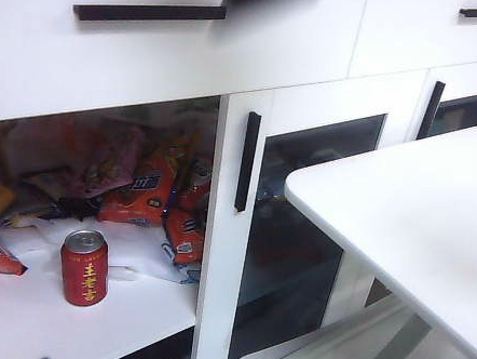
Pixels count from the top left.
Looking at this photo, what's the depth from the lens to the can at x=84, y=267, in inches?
29.0
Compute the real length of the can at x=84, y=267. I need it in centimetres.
12.1
